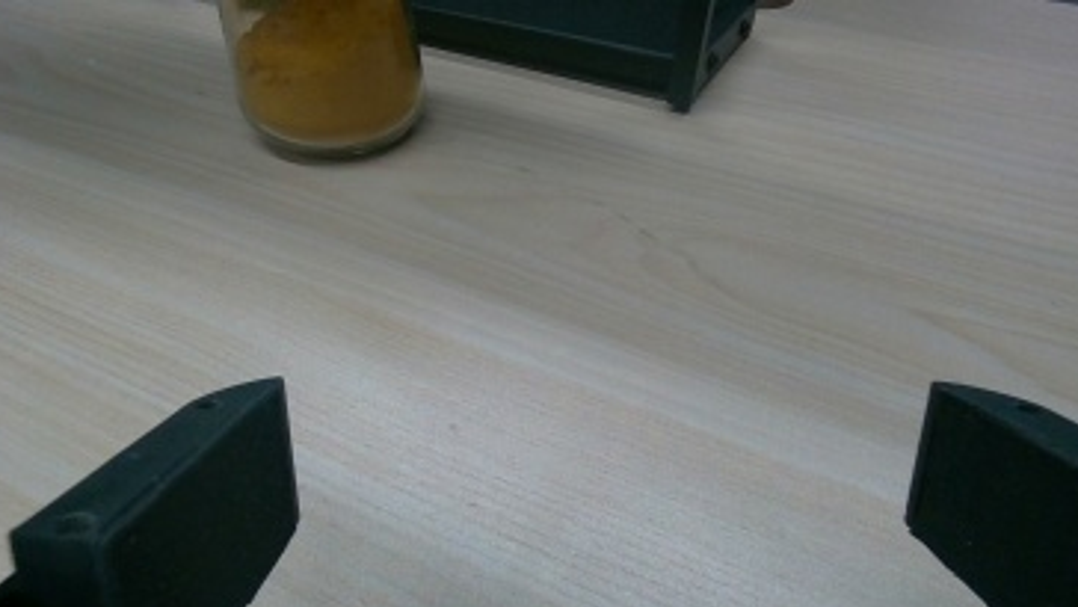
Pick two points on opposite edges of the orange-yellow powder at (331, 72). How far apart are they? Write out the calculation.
Actual span ≈ 6.8 cm
Edge pixels: (238, 72), (419, 72)
Span in the image = 419 - 238 = 181 px
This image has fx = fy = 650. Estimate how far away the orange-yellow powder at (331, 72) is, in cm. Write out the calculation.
Distance from the camera = focal length · actual span / span in the image = 650 · 6.8 / 181 = 24.4 cm
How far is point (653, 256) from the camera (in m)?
0.225
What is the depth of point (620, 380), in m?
0.184
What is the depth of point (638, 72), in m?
0.309
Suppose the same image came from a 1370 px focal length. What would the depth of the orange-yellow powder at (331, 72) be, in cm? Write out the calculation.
Distance from the camera = focal length · actual span / span in the image = 1370 · 6.8 / 181 = 51.5 cm
